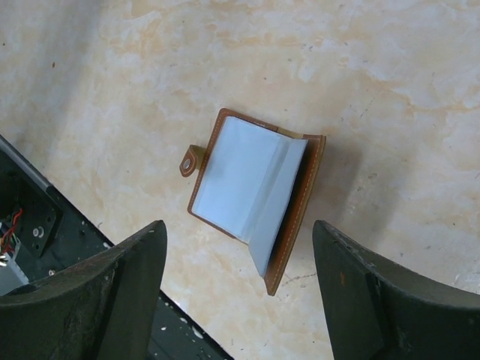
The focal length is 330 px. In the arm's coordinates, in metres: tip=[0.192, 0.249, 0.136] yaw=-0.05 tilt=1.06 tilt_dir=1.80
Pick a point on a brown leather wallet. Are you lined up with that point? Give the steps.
Brown leather wallet: pixel (198, 154)
Where the gripper would land if lowered straight down: (293, 225)
Offset right in the image ~ -0.100 m
Offset up in the image ~ 0.064 m
Image right, in the arm's axes = (cos(yaw), sin(yaw)) = (cos(-0.05), sin(-0.05)) = (0.999, -0.050)
Image up, in the arm's axes = (-sin(yaw), cos(yaw)) = (0.050, 0.999)
Move = offset right * image right + offset up * image up = -0.100 * (0.999, -0.050) + 0.064 * (0.050, 0.999) = (-0.097, 0.069) m
New position = tip + move = (0.192, 0.249) + (-0.097, 0.069) = (0.095, 0.318) m
Distance to move = sqrt((-0.097)**2 + 0.069**2) = 0.119 m
Lined up (within 0.02 m)? 0.119 >= 0.02, so no
